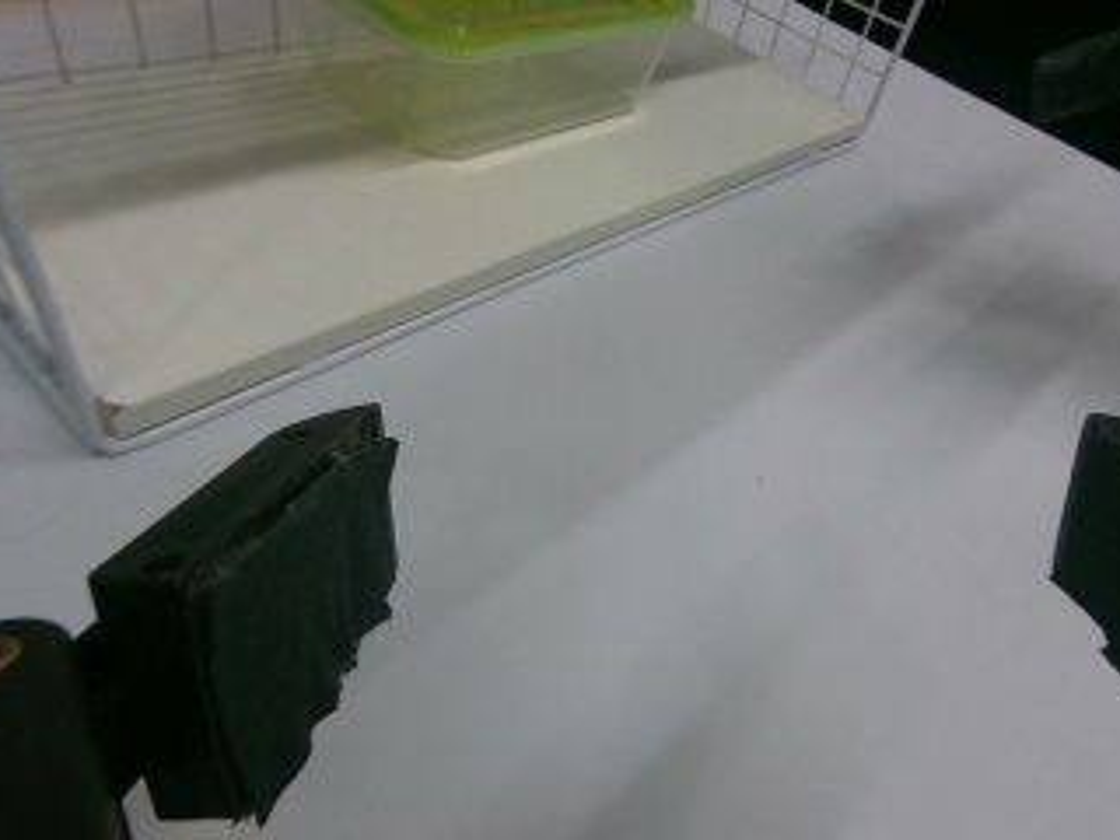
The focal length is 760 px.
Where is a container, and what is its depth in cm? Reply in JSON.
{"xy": [509, 68], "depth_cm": 27.8}
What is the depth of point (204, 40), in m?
0.310
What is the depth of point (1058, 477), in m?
0.270
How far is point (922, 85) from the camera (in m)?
0.534
